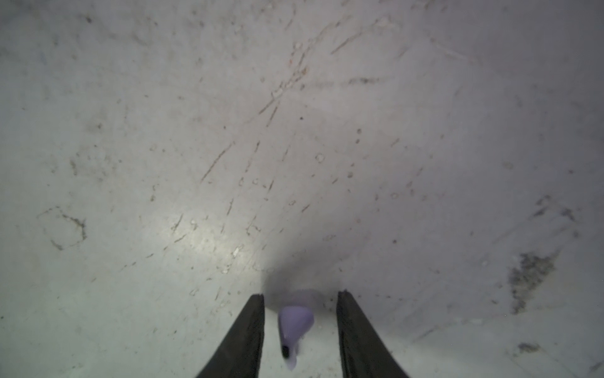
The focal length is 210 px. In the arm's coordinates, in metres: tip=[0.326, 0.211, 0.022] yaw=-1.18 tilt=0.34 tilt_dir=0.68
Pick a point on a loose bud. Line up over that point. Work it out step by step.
Loose bud: at (296, 322)
Going straight down, the gripper lands at: (297, 295)
Error right in the image ~ 0.001 m
Error up in the image ~ -0.009 m
Image right, in the arm's axes = (cos(yaw), sin(yaw)) = (cos(-1.18), sin(-1.18)) = (0.381, -0.925)
Image up, in the arm's axes = (-sin(yaw), cos(yaw)) = (0.925, 0.381)
Move = error right * image right + error up * image up = 0.001 * (0.381, -0.925) + (-0.009) * (0.925, 0.381) = (-0.008, -0.004) m
Target = tip + move = (0.326, 0.211) + (-0.008, -0.004) = (0.318, 0.207) m
Length of the move = sqrt((-0.008)**2 + (-0.004)**2) = 0.009 m
Lined up before the move (within 0.02 m)? 0.009 < 0.02, so yes
